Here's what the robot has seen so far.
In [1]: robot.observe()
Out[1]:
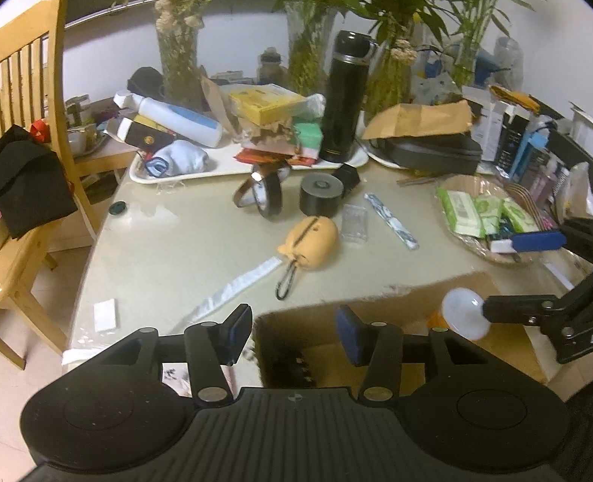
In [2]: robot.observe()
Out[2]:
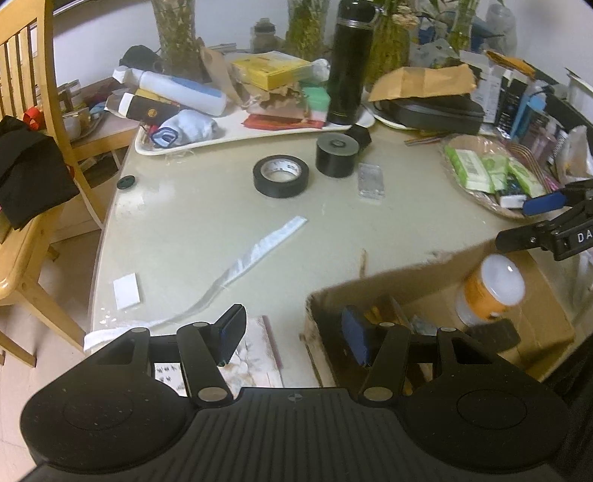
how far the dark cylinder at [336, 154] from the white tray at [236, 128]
200 mm.

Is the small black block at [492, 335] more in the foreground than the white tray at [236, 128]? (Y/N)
Y.

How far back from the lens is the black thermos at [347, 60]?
389 mm.

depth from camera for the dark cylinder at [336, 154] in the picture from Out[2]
351 mm.

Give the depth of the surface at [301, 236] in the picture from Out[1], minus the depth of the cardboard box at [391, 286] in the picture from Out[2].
95 mm.

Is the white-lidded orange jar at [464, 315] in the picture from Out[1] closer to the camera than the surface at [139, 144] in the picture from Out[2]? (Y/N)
Y.

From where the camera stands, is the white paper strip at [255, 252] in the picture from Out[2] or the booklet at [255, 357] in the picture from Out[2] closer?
The booklet.

